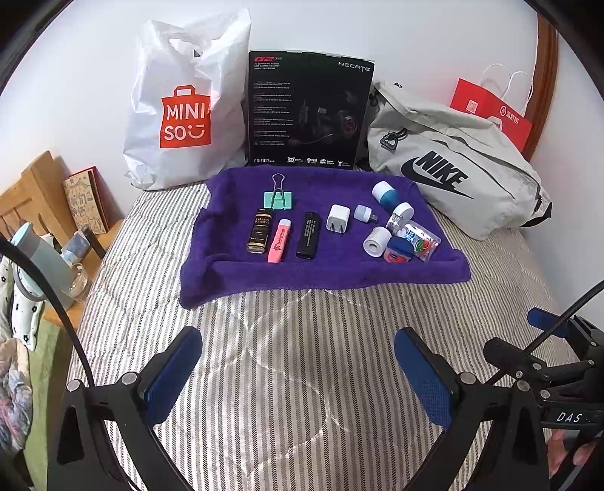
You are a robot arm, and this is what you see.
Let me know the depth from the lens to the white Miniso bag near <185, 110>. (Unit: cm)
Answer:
Somewhere near 25.8 cm.
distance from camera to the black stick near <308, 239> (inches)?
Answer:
I'd say 11.6 in.
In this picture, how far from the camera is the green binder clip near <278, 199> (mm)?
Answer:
337 mm, roughly.
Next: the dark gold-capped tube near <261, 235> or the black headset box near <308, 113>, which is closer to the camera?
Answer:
The nearer one is the dark gold-capped tube.
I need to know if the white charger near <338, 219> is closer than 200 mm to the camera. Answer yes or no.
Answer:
No.
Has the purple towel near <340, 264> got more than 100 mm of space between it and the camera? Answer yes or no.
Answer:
Yes.
